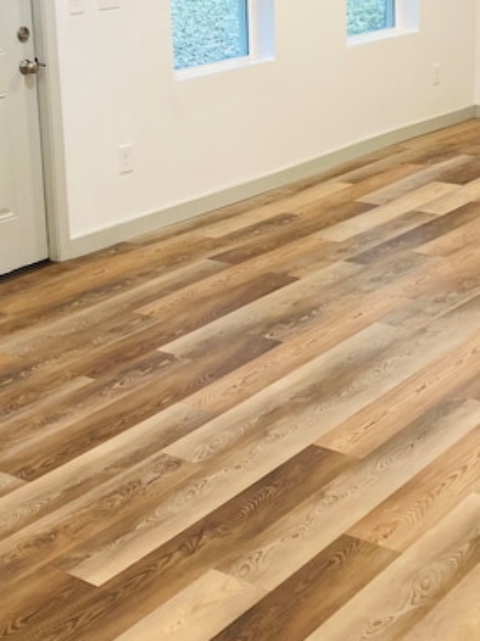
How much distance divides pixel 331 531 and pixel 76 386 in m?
1.29

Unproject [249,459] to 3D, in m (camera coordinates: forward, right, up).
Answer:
(3.57, 0.03, -0.40)

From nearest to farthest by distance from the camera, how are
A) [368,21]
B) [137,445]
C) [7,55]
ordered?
1. [137,445]
2. [7,55]
3. [368,21]

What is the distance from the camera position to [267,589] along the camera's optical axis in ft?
9.68

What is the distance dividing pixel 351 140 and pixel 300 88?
0.65 metres

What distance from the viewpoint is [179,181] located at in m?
5.99

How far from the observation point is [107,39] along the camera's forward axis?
5.40 m

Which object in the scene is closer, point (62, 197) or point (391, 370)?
point (391, 370)

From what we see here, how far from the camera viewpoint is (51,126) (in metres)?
5.25

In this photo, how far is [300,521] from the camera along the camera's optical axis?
323 cm

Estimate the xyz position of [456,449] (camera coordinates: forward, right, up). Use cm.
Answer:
(359, 64, -38)

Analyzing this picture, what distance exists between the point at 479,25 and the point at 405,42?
3.24ft

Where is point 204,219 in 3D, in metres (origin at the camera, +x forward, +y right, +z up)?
(6.04, -0.18, 0.51)

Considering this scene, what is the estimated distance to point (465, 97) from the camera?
325 inches

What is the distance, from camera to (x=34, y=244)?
5390 millimetres

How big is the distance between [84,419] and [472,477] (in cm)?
124

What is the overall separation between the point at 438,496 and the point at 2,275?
2589 mm

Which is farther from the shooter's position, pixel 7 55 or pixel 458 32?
pixel 458 32

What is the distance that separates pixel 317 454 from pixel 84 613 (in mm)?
943

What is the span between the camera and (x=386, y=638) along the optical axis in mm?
2756

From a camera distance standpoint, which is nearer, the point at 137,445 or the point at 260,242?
the point at 137,445

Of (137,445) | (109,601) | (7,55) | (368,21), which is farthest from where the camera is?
(368,21)

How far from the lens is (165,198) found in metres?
5.92
